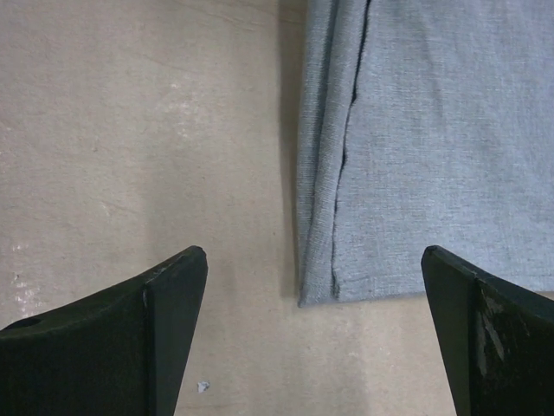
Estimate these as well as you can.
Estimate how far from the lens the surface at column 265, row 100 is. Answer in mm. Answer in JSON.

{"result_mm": 202}

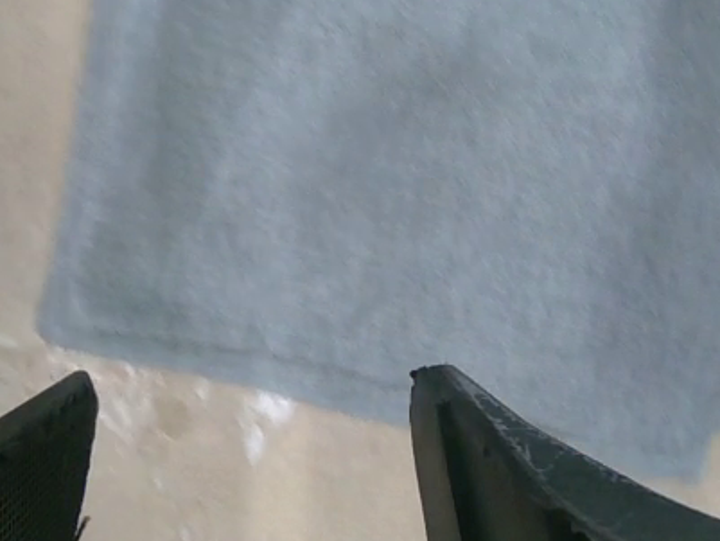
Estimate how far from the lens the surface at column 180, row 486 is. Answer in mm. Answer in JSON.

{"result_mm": 266}

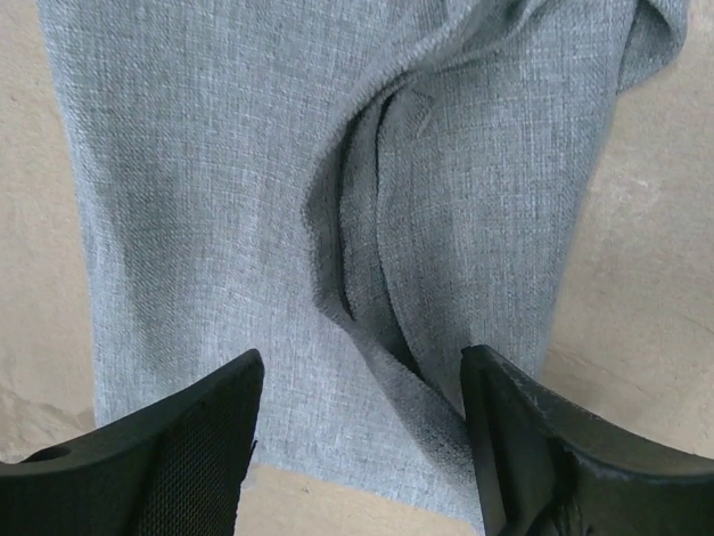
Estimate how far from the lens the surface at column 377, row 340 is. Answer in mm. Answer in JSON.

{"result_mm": 179}

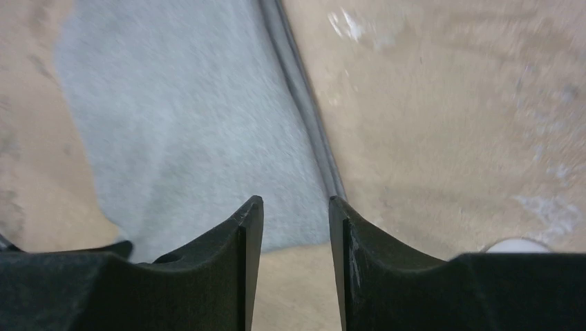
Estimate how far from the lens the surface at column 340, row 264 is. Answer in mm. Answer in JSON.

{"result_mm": 109}

